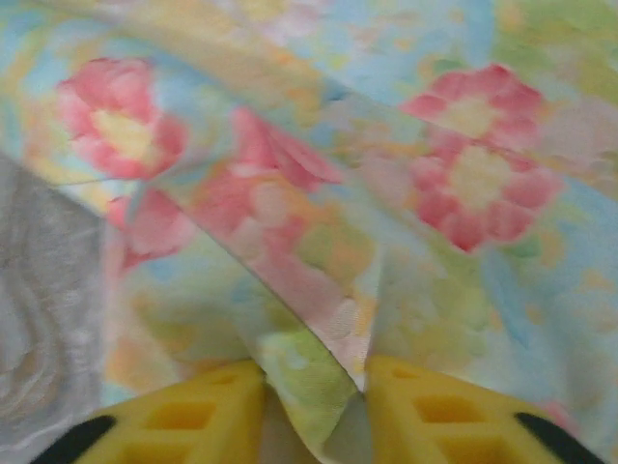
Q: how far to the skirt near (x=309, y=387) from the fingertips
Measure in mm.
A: around 13 millimeters
